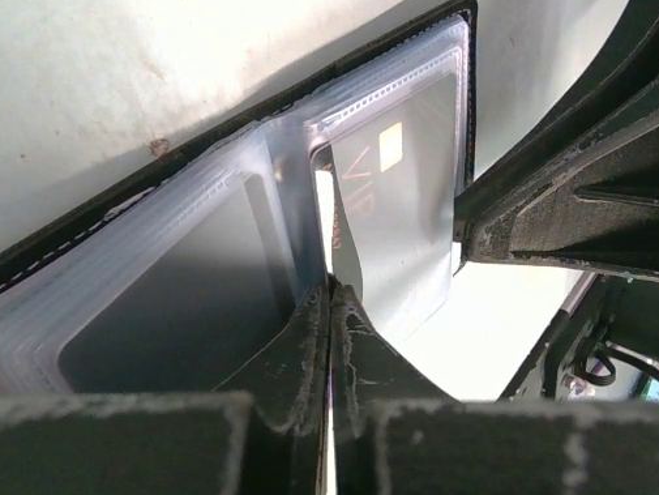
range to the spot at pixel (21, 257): 3.6 in
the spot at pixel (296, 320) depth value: 4.5 in
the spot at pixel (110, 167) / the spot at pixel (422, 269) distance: 4.3 in
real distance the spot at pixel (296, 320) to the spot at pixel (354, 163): 1.8 in
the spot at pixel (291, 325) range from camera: 4.4 in
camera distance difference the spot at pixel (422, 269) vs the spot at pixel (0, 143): 3.8 in
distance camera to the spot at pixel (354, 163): 5.5 in
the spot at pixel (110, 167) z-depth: 4.0 in
